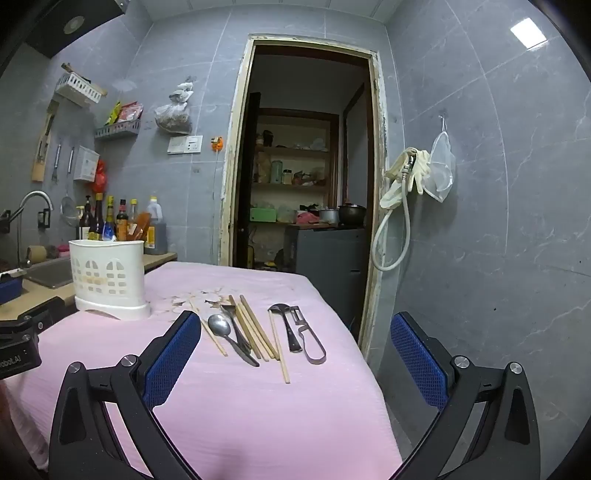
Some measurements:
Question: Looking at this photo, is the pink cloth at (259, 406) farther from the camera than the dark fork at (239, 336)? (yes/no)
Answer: no

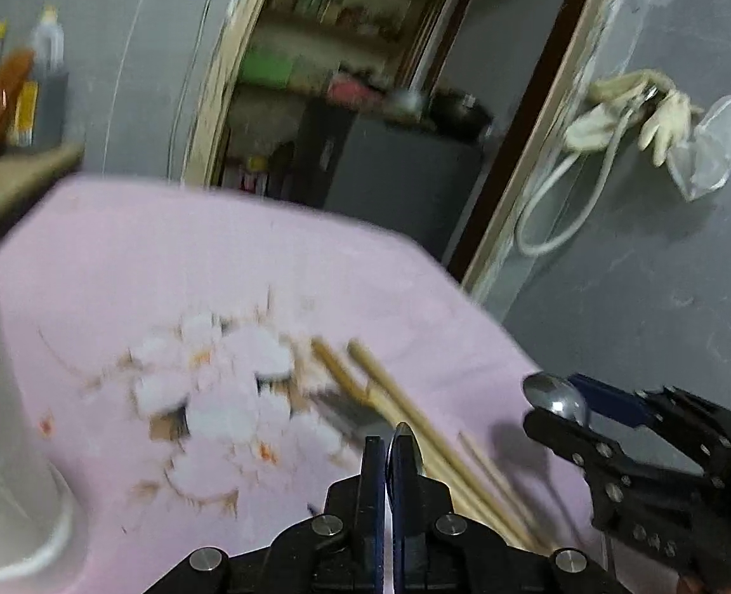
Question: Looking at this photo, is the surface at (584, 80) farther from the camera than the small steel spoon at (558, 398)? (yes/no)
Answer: yes

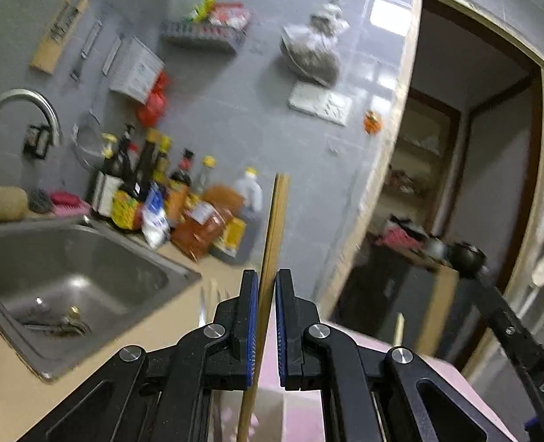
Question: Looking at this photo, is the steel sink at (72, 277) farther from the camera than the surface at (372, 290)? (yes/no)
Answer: no

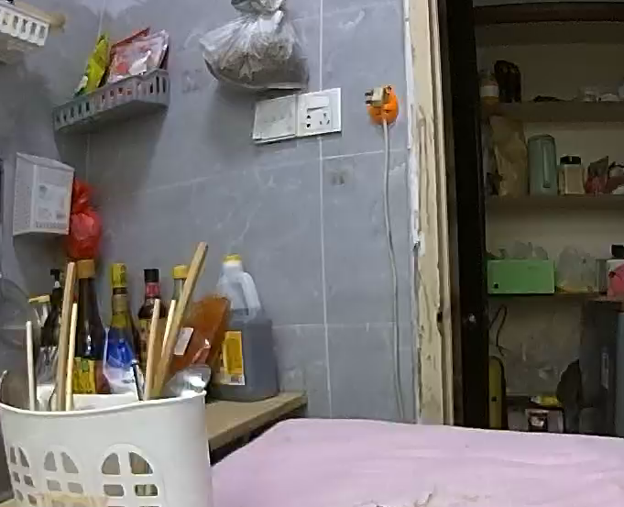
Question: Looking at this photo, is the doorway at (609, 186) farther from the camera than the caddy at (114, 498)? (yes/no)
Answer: yes

